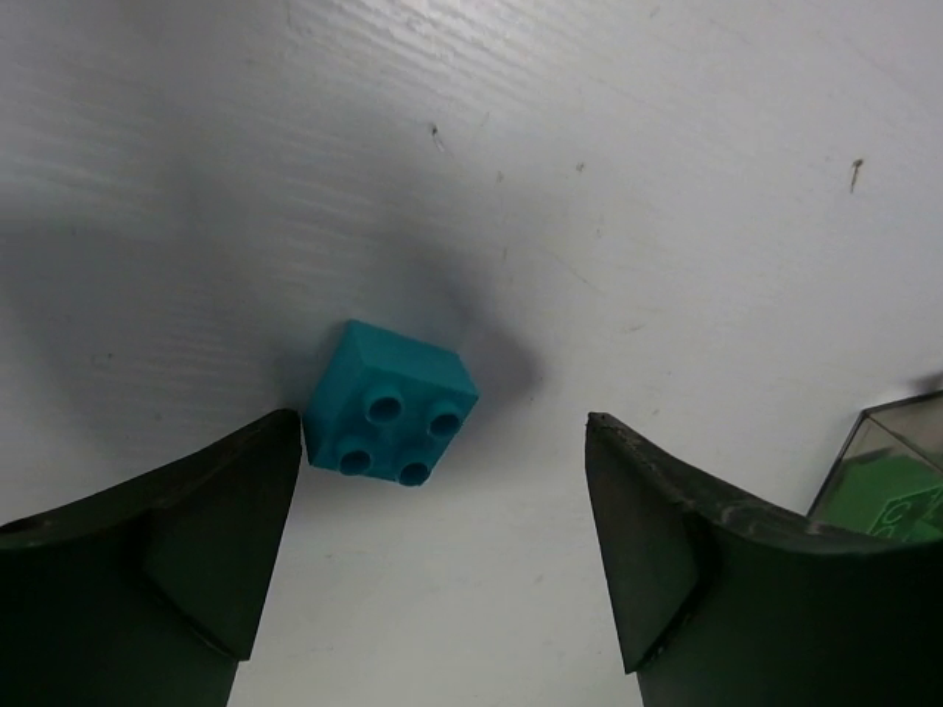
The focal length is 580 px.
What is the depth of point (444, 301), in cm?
14.5
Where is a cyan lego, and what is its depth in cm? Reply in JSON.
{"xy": [394, 396], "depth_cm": 12.7}
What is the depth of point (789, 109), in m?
0.145
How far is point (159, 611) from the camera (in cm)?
8.2
